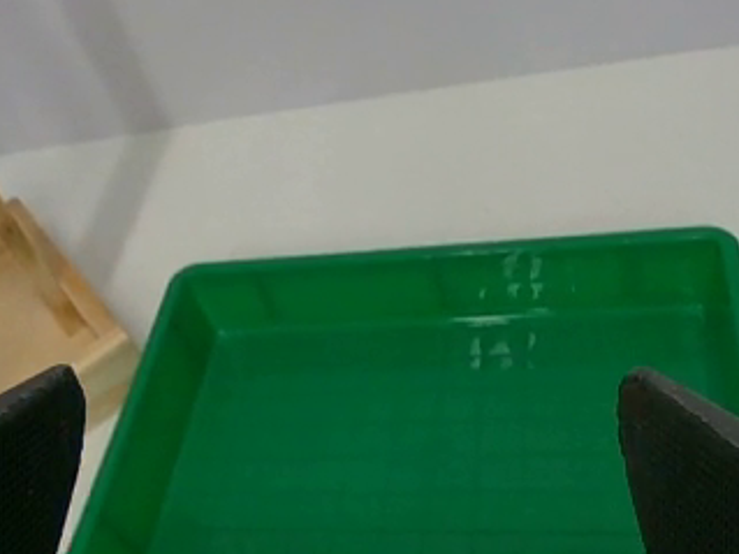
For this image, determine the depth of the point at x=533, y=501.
I'd estimate 0.509 m.
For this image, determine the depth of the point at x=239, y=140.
I'd estimate 0.832 m.
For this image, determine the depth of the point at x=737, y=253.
I'd estimate 0.522 m.
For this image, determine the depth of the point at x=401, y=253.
I'd estimate 0.601 m.
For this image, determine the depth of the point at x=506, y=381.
I'd estimate 0.573 m.
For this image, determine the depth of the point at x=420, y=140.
I'd estimate 0.767 m.
